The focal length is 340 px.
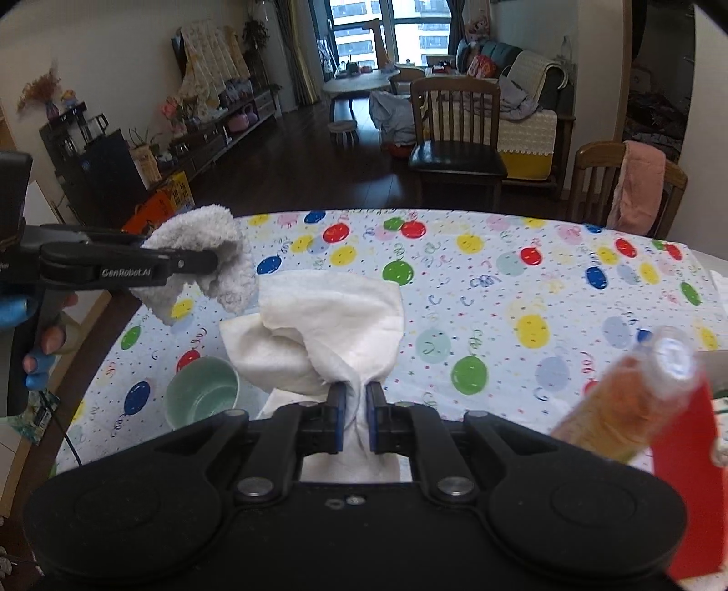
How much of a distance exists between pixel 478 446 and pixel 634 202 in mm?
1130

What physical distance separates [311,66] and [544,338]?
4.99 m

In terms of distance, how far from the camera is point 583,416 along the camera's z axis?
196 mm

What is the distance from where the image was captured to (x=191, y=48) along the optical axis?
7.586 feet

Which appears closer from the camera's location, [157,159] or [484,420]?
[484,420]

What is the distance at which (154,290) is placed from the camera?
0.22 m

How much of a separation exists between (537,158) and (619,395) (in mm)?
1890

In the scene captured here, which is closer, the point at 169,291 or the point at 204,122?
the point at 169,291

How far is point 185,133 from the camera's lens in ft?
8.55

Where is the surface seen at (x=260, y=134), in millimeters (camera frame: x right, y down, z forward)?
(-1149, -2079, 3511)

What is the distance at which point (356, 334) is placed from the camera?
0.16 m

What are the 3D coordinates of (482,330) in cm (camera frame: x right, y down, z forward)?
(14.9, 2.4, 38.9)

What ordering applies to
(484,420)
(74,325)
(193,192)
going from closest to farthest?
(484,420) → (74,325) → (193,192)

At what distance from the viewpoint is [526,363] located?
1.148 ft

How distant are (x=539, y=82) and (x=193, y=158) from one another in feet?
8.92

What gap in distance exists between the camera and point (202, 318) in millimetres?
476

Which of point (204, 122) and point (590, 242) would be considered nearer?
point (590, 242)

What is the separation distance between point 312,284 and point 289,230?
1.512 ft

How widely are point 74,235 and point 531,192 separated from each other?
2.22 meters

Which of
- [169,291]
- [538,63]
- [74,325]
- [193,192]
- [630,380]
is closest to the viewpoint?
[630,380]

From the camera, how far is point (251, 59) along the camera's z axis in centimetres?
325.3

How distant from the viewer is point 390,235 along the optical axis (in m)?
0.54

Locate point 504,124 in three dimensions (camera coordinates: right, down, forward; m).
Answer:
(0.770, -0.979, 1.472)
